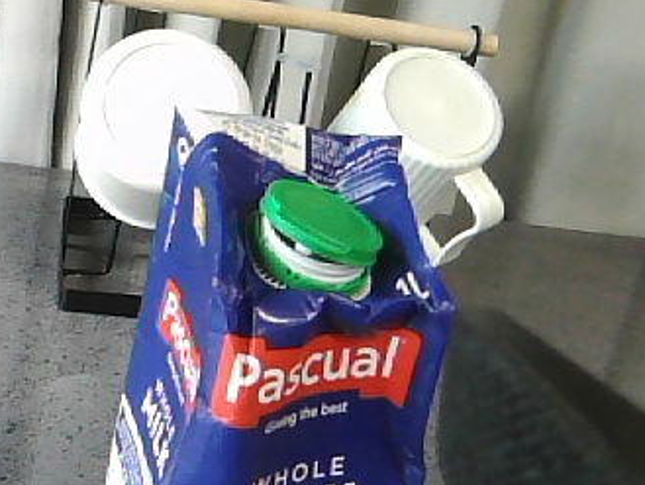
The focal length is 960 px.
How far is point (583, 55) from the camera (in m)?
0.74
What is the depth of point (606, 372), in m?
0.57
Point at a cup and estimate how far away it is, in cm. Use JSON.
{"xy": [420, 97], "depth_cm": 50.1}
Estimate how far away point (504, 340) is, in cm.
10.3
